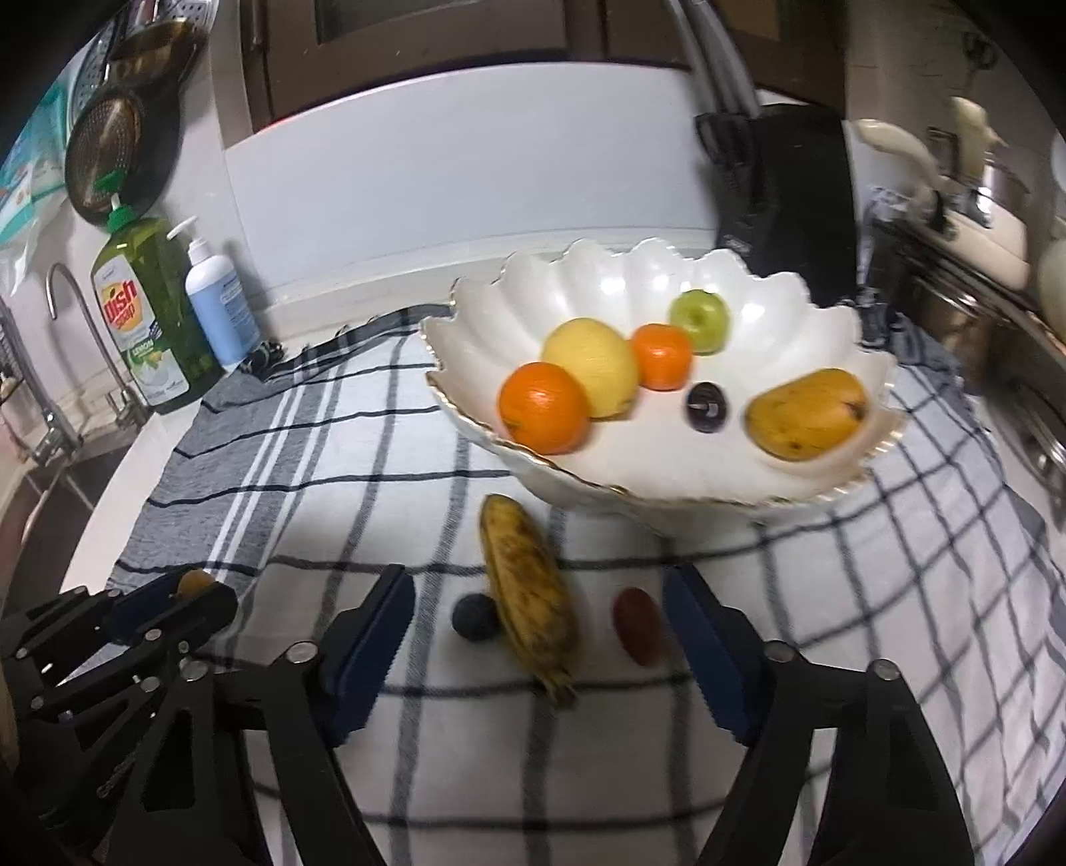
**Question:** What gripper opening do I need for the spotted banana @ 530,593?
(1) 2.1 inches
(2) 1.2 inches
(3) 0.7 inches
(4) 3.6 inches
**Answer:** 2

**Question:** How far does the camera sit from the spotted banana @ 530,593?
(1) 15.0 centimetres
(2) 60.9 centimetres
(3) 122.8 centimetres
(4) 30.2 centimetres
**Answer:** 1

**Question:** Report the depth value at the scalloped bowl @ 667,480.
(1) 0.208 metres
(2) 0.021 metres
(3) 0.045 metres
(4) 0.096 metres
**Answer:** 1

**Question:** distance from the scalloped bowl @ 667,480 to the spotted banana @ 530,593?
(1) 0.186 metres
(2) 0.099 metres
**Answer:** 2

